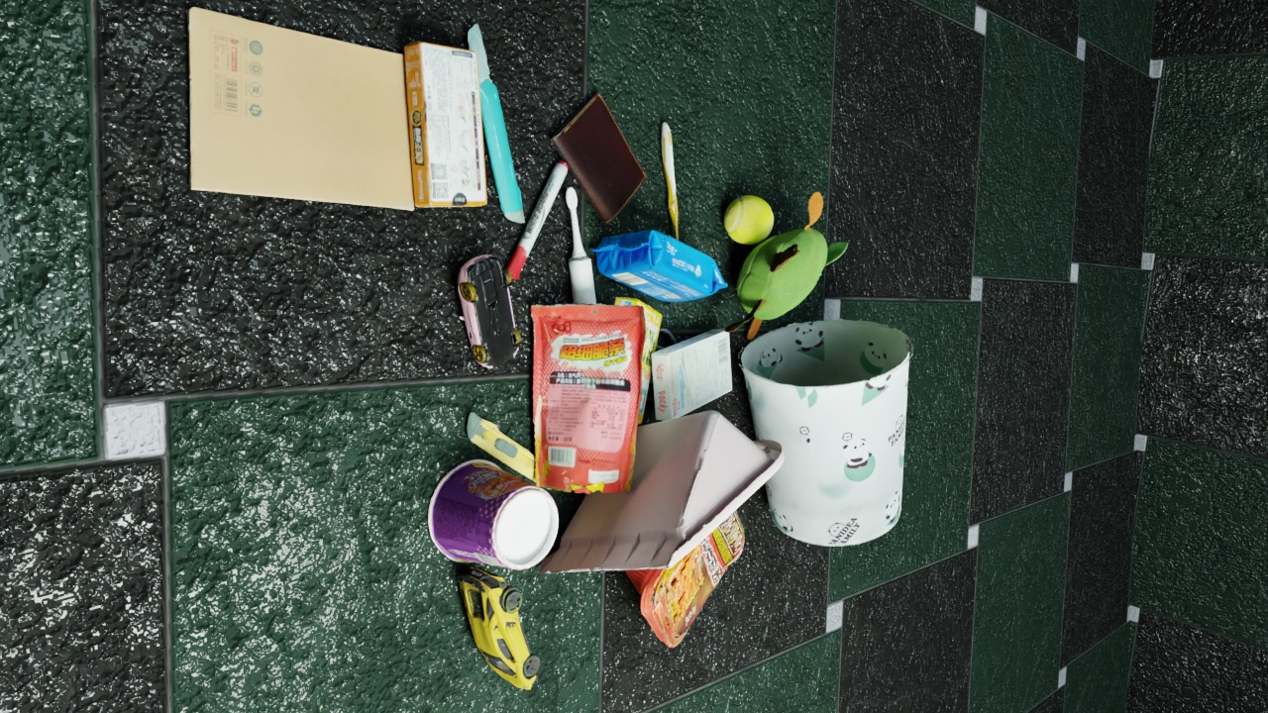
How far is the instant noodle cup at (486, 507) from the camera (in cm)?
93.5
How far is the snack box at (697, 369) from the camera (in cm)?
115.1
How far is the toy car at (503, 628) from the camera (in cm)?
96.2
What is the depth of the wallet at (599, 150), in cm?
104.9
